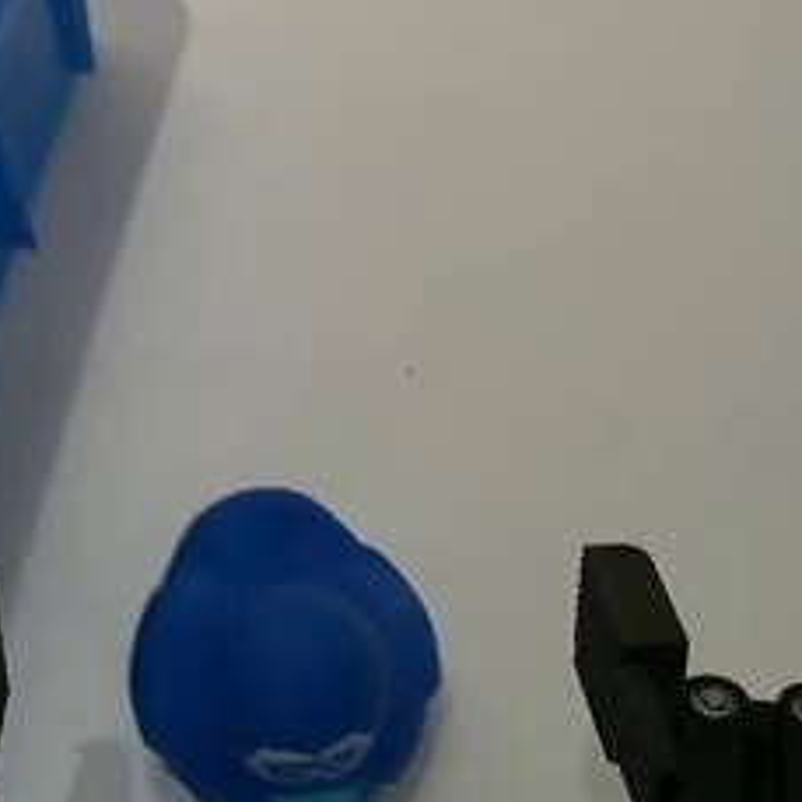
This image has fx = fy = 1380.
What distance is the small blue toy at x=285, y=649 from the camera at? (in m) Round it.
0.19 metres

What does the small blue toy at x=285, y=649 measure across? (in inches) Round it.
2 inches

